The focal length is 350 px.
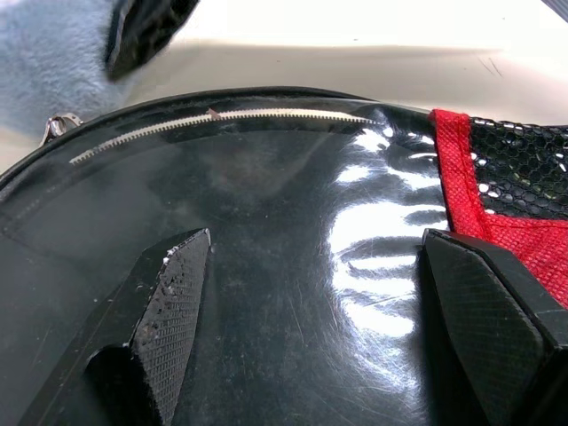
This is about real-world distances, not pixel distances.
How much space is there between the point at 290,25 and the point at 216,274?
186 millimetres

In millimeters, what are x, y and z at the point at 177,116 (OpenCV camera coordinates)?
(-40, -37, 133)

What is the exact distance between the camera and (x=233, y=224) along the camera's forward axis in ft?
0.367

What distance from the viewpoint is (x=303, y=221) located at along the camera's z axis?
0.111 meters

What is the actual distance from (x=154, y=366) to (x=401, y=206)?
85 mm

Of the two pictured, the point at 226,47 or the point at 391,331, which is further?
the point at 226,47

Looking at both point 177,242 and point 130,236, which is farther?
point 130,236

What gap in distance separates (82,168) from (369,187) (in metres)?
0.099

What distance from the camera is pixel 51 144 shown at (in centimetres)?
11.8

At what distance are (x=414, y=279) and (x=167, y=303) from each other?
0.068m

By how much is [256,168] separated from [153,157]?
0.038m

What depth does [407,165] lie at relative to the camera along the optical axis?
0.395 ft

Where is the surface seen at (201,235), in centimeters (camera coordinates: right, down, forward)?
(-2.3, 0.6, 10.0)

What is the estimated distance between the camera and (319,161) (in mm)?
122

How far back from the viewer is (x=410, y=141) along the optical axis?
124mm

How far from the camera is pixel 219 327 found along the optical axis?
95 millimetres

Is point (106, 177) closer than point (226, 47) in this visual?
Yes

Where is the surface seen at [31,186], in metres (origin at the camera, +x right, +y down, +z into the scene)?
(-0.083, -0.009, 0.114)

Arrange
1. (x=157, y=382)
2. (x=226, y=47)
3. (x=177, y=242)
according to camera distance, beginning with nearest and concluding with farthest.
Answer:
(x=157, y=382)
(x=177, y=242)
(x=226, y=47)

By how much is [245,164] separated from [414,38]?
0.159m

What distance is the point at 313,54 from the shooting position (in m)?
0.199

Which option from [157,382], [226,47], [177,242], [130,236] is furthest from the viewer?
[226,47]

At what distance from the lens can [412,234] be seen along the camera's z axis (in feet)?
0.353
